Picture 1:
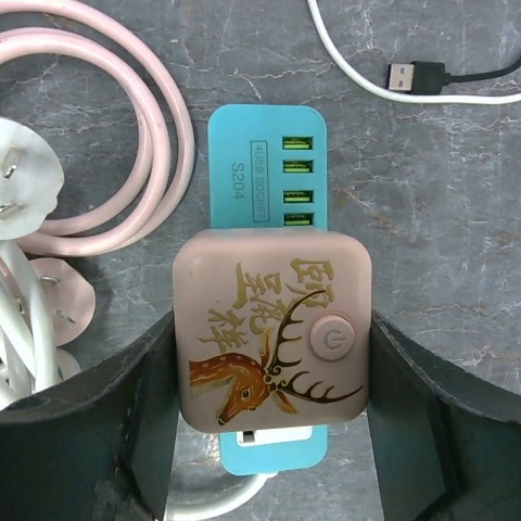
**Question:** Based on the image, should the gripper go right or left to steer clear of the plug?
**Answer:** Right

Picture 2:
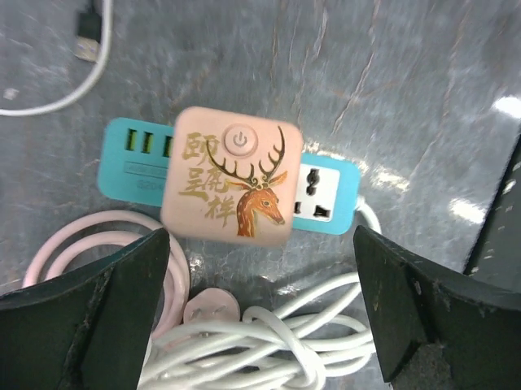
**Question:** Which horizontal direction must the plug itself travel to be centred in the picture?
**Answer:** Right

